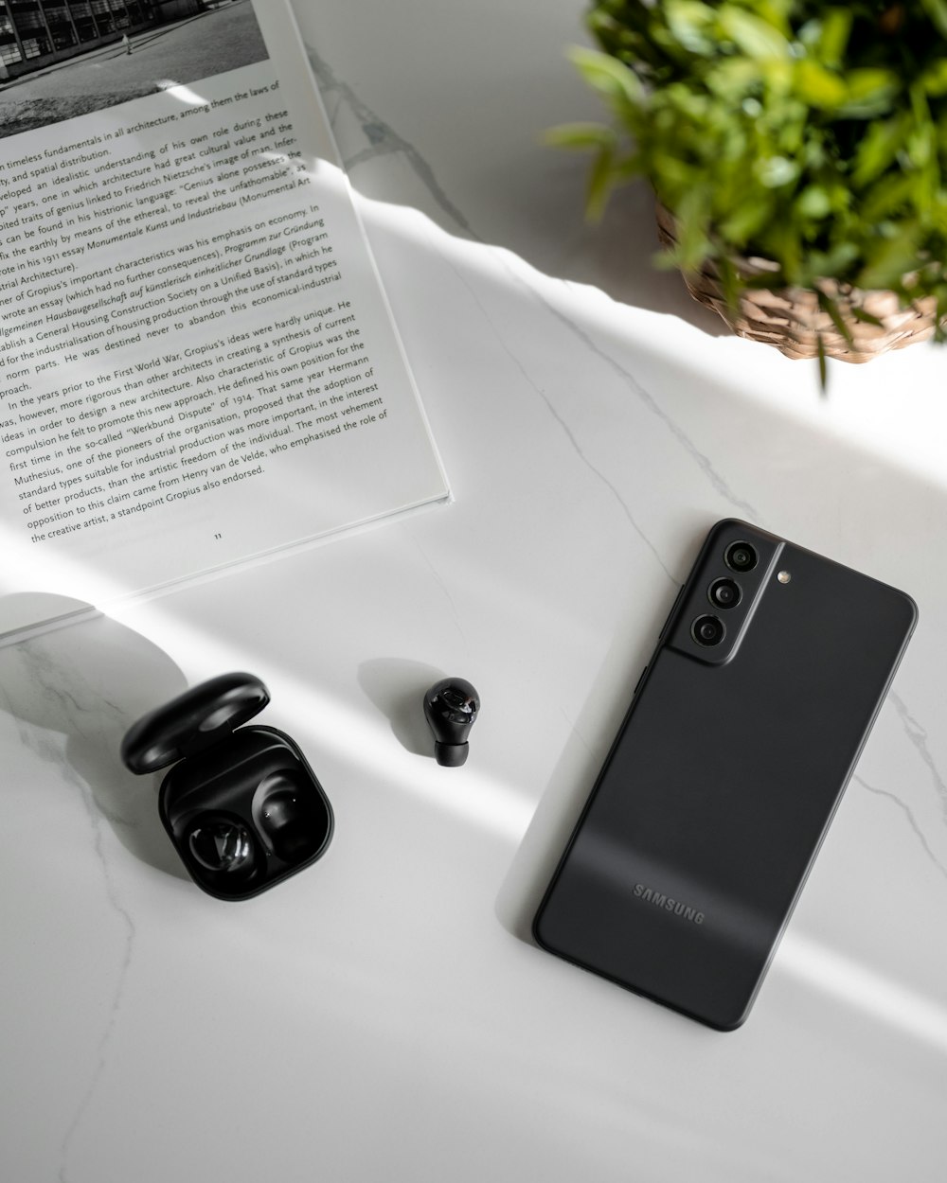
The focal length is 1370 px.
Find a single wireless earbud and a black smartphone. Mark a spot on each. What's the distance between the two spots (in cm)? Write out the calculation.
Single wireless earbud: at (451, 718), depth ~ 43.6 cm
Black smartphone: at (724, 775), depth ~ 45.5 cm
Offset in the image plane ~ 9.3 cm
Depth offset = 45.5 - 43.6 = 1.9 cm
Total distance = sqrt(offset in the image plane**2 + depth offset**2) = sqrt(9.3**2 + 1.9**2) = 9.5 cm
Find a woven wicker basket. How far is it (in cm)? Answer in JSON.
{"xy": [804, 311], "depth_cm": 38.1}
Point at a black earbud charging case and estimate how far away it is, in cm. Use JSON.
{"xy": [231, 786], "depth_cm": 44.3}
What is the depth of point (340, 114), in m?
0.452
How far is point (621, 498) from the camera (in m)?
0.460
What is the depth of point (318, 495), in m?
0.453
